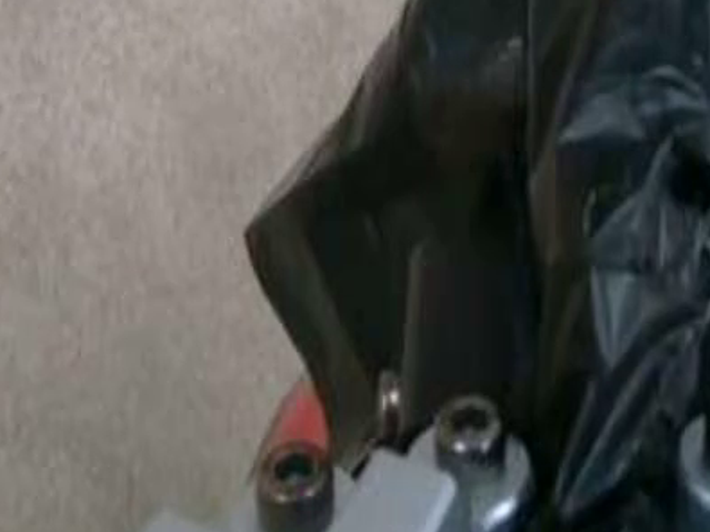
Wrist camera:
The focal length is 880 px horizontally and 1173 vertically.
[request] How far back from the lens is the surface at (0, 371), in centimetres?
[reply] Roughly 44.9 cm
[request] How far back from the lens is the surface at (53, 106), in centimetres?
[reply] Roughly 49.0 cm
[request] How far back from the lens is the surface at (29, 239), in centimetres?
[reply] Roughly 46.8 cm
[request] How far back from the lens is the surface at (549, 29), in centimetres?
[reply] Roughly 10.3 cm
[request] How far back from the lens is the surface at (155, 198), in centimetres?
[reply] Roughly 50.7 cm
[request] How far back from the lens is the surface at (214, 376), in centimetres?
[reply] Roughly 50.2 cm
